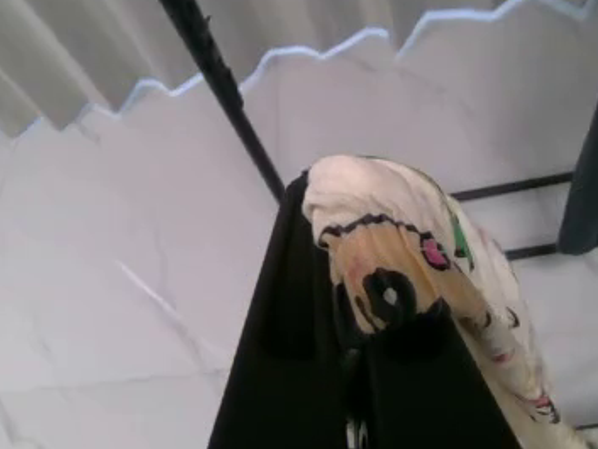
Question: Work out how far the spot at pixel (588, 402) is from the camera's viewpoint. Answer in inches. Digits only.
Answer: 34.3

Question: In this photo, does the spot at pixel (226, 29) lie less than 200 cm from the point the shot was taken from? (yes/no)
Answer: yes

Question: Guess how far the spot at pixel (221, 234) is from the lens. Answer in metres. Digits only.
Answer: 1.196

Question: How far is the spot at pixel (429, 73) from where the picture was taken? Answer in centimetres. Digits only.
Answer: 127.3

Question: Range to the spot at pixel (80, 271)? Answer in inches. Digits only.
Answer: 48.7

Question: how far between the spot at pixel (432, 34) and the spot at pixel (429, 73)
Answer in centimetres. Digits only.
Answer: 12.3

